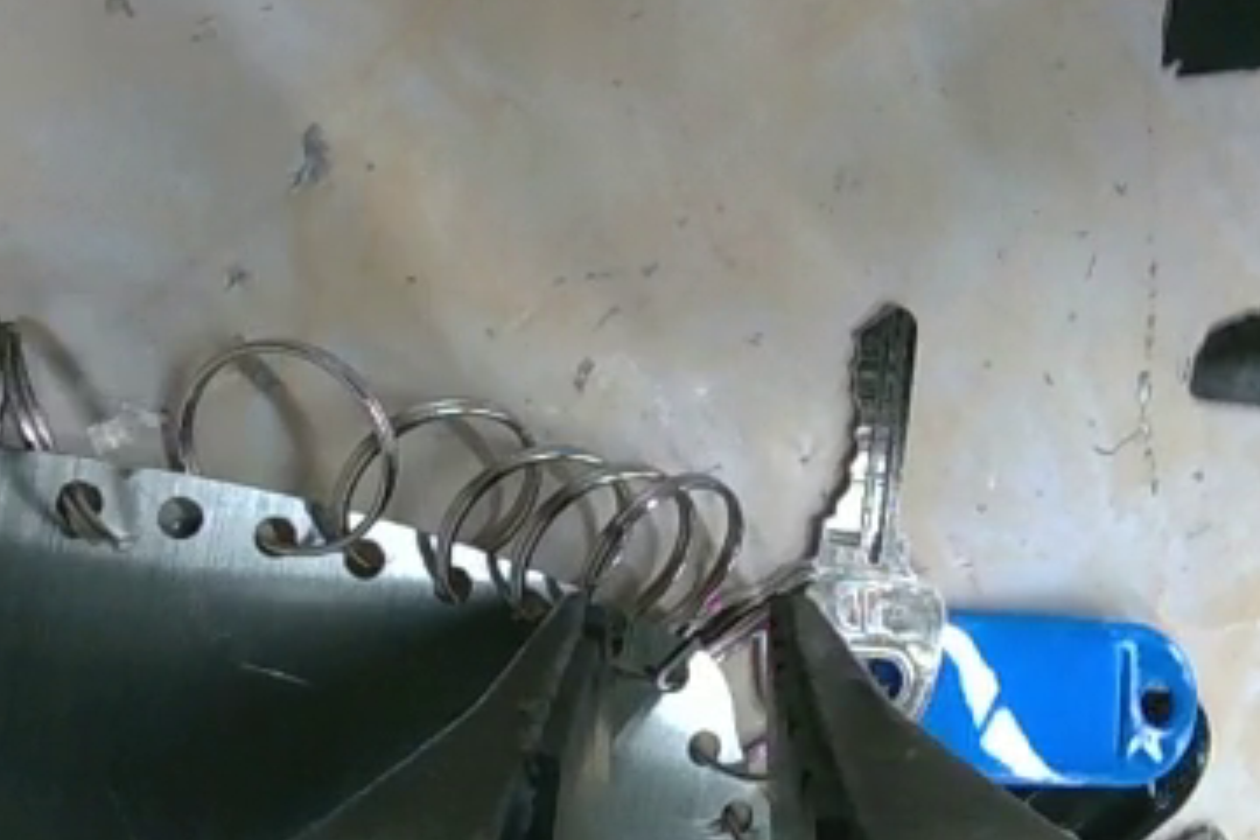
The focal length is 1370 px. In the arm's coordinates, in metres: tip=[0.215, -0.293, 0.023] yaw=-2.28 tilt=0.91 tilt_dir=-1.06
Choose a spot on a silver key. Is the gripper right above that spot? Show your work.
Silver key: at (869, 593)
Spot straight below the gripper: (650, 617)
Gap right in the image ≈ 0.030 m
Gap up in the image ≈ 0.001 m
Image right, in the arm's axes = (cos(yaw), sin(yaw)) = (cos(-2.28), sin(-2.28)) = (-0.651, -0.759)
Image up, in the arm's axes = (-sin(yaw), cos(yaw)) = (0.759, -0.651)
Move = gap right * image right + gap up * image up = 0.030 * (-0.651, -0.759) + 0.001 * (0.759, -0.651) = (-0.019, -0.023) m
Goal = tip + move = (0.215, -0.293) + (-0.019, -0.023) = (0.196, -0.316) m
Length of the move = sqrt((-0.019)^2 + (-0.023)^2) = 0.030 m
Lined up (within 0.02 m)? 0.030 >= 0.02, so no
